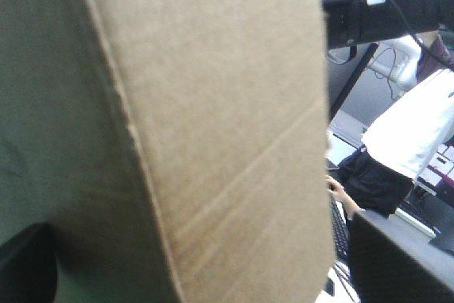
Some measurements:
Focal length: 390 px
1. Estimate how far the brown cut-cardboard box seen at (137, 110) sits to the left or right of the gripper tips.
0.014 m to the left, roughly.
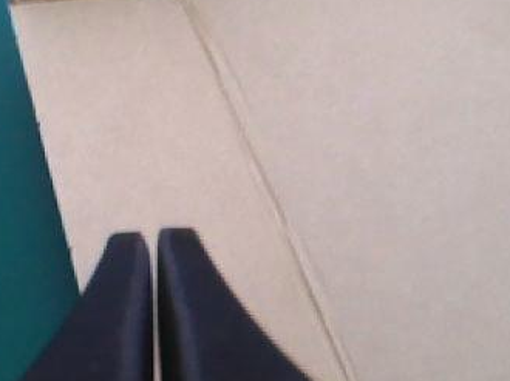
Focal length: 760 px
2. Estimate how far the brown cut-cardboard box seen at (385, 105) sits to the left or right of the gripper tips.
0.118 m to the right, roughly.
